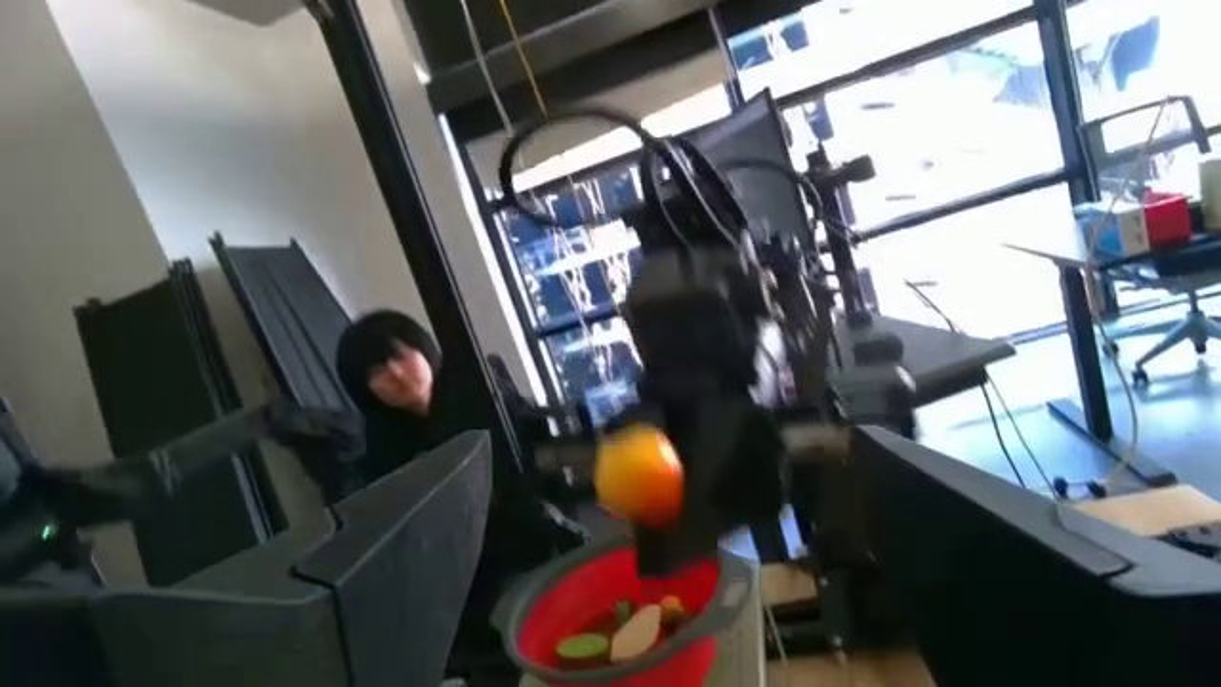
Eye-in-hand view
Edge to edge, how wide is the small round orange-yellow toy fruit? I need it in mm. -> 32 millimetres
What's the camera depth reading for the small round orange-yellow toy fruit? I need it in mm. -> 223 millimetres
